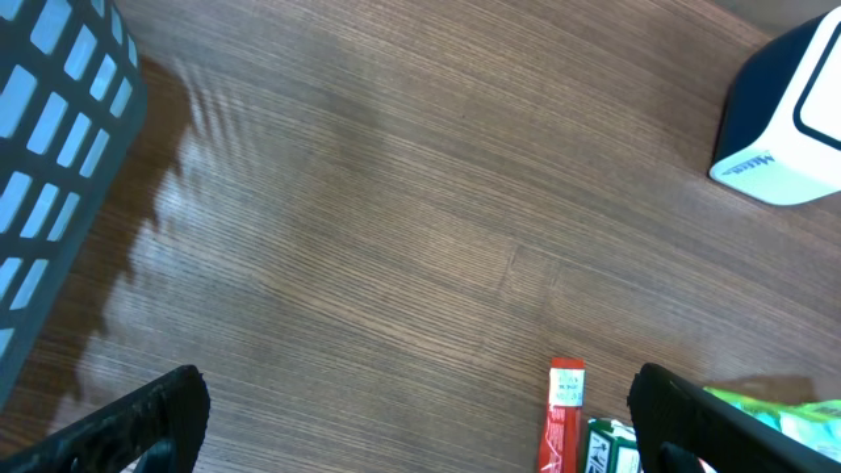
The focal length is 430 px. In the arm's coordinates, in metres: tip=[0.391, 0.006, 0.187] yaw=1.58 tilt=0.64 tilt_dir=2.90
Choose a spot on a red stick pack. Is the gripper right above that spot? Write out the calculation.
Red stick pack: pixel (559, 442)
Where the gripper would land: (364, 331)
Error right in the picture ≈ 0.141 m
Error up in the picture ≈ -0.077 m
Picture right, in the arm's axes = (cos(yaw), sin(yaw)) = (cos(1.58), sin(1.58)) = (-0.009, 1.000)
Picture up, in the arm's axes = (-sin(yaw), cos(yaw)) = (-1.000, -0.009)
Move = error right × picture right + error up × picture up = 0.141 × (-0.009, 1.000) + (-0.077) × (-1.000, -0.009) = (0.076, 0.142) m
Goal = tip + move = (0.391, 0.006) + (0.076, 0.142) = (0.467, 0.148) m
Distance to move = √(0.076² + 0.142²) = 0.161 m
Lined up (within 0.02 m)? 0.161 ≥ 0.02, so no
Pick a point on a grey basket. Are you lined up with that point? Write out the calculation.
Grey basket: pixel (71, 84)
Where the gripper would land: (364, 331)
Error right in the picture ≈ -0.141 m
Error up in the picture ≈ 0.114 m
Picture right, in the arm's axes = (cos(yaw), sin(yaw)) = (cos(1.58), sin(1.58)) = (-0.009, 1.000)
Picture up, in the arm's axes = (-sin(yaw), cos(yaw)) = (-1.000, -0.009)
Move = error right × picture right + error up × picture up = -0.141 × (-0.009, 1.000) + 0.114 × (-1.000, -0.009) = (-0.113, -0.142) m
Goal = tip + move = (0.391, 0.006) + (-0.113, -0.142) = (0.278, -0.136) m
Distance to move = √((-0.113)² + (-0.142)²) = 0.181 m
Lined up (within 0.02 m)? 0.181 ≥ 0.02, so no
